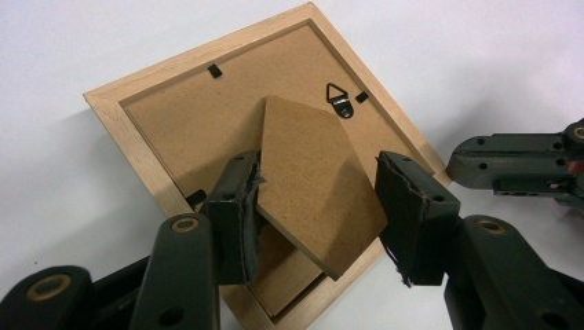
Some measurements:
I'd like the distance from the camera to the surface at x=372, y=58. Report lengths in meters. Tell me briefly. Answer: 0.20 meters, roughly.
I'd like the distance from the camera to the surface at x=431, y=164. Report lengths in meters. Tell me briefly. Answer: 0.14 meters, roughly.
I'd like the distance from the camera to the surface at x=491, y=220. Report lengths in meters. Tell me briefly. Answer: 0.07 meters, roughly.
